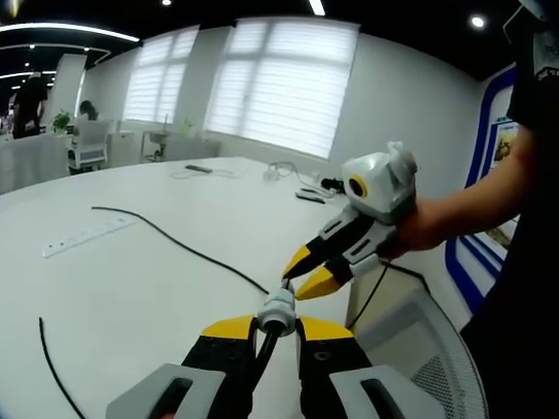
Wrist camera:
### Could you estimate how far the spot at (277, 67) is from the camera, in cm? Tell me briefly.
The camera is 233 centimeters from the spot at (277, 67).

### depth from camera for the spot at (313, 108)
(in cm) Tell me briefly.
Looks like 230 centimeters.

### Estimate how far from the lens the spot at (130, 135) is. (in cm) Tell me briefly.
I'd say 280 centimeters.

### Which one is less deep in the scene, the spot at (187, 172) or the spot at (307, 36)? Tell me briefly.
The spot at (187, 172) is nearer the lens.

